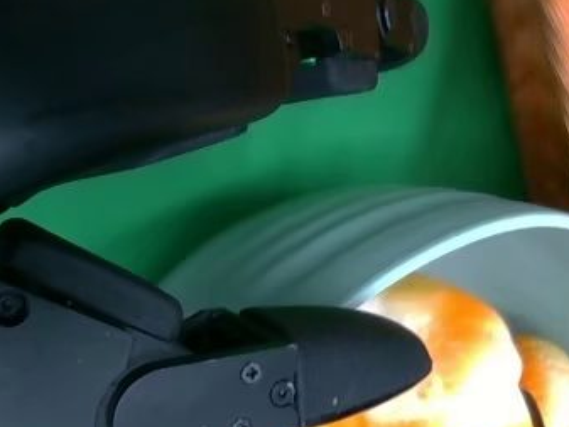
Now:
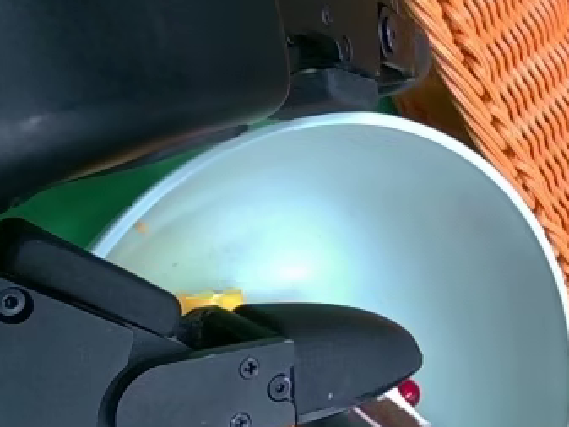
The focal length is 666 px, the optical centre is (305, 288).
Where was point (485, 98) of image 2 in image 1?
out of view
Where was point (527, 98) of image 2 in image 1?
out of view
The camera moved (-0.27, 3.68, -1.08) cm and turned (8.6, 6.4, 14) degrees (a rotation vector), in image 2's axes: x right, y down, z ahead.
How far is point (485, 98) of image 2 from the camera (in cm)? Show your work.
In image 1: out of view, so can't triangulate
Depth by eye ~ 22.8 cm
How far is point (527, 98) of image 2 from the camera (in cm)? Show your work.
In image 1: out of view, so can't triangulate
Depth by eye ~ 33.5 cm
